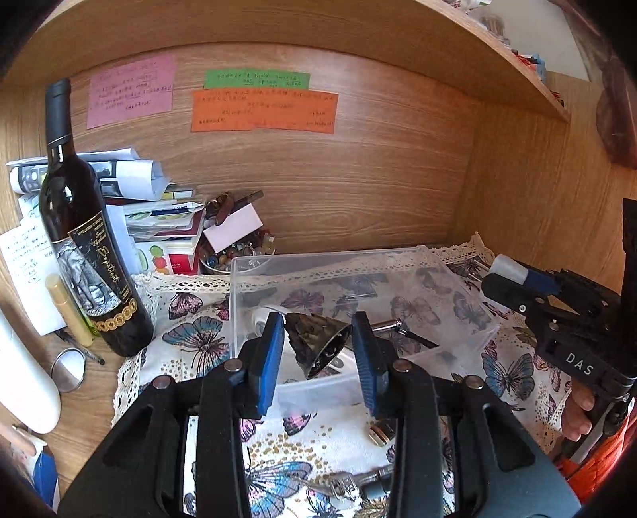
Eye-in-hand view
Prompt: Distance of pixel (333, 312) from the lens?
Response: 12.0 in

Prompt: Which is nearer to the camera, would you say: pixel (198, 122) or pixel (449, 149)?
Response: Pixel (198, 122)

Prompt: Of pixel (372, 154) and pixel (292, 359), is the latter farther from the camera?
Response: No

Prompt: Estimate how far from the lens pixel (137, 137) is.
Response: 9.5 in

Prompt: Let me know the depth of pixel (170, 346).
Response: 8.4 in

